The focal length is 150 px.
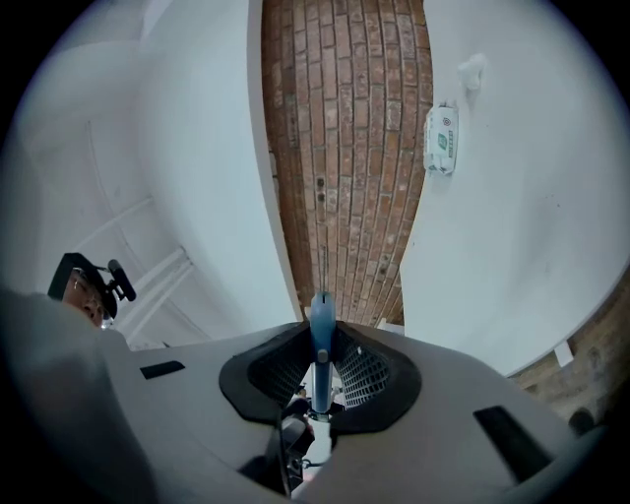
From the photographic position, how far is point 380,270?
2.601 ft

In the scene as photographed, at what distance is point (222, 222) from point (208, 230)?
242mm

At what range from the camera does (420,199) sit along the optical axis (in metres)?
0.50

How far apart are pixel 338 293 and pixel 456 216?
88.4 cm

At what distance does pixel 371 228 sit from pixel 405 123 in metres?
0.46

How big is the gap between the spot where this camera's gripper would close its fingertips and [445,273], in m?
0.34

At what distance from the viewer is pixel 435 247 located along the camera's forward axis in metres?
0.35

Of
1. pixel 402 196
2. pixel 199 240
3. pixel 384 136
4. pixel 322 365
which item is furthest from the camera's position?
pixel 199 240

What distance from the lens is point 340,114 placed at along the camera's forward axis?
0.44m

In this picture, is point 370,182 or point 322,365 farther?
point 370,182

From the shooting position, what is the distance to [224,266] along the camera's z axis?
111.4 centimetres

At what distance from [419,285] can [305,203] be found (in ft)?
1.97

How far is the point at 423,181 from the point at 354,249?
45.2 centimetres

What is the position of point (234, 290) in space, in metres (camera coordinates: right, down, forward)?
(-0.855, 0.406, 1.328)

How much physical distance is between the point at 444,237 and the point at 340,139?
19.75 inches

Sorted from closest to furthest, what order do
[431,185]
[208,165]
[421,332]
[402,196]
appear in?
1. [421,332]
2. [431,185]
3. [402,196]
4. [208,165]

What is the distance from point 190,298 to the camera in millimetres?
1625

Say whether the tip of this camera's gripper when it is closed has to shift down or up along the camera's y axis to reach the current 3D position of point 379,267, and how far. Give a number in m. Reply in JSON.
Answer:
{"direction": "down", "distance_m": 0.042}

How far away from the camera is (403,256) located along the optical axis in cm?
69.6

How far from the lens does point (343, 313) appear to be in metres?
1.16

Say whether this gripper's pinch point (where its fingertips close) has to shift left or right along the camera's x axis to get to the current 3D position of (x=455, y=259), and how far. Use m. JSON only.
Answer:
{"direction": "right", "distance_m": 0.291}

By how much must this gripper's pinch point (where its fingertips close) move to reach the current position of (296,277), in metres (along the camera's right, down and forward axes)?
(-0.170, 0.146, 0.967)

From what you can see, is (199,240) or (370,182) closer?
(370,182)

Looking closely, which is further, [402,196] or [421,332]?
[402,196]

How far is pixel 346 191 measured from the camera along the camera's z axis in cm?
61.4

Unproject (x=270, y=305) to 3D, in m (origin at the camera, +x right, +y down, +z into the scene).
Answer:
(-0.447, 0.491, 1.229)

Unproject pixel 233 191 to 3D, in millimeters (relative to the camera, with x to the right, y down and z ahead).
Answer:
(-430, -290, 644)
